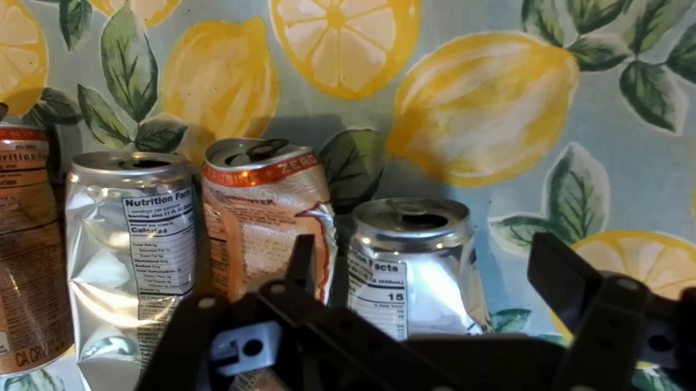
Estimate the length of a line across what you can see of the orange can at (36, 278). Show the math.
Physical size: about 15.1 cm
Endpoints: (36, 128), (36, 367)
Size in the image = 367 - 128 = 239 px
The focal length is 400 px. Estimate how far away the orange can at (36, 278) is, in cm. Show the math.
Depth = focal length * physical size / size in the image = 400 * 15.1 / 239 = 25.3 cm
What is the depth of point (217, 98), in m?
0.227
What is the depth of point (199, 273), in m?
0.240
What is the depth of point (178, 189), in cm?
21.0
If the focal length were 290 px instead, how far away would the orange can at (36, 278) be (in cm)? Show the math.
Depth = focal length * physical size / size in the image = 290 * 15.1 / 239 = 18.3 cm
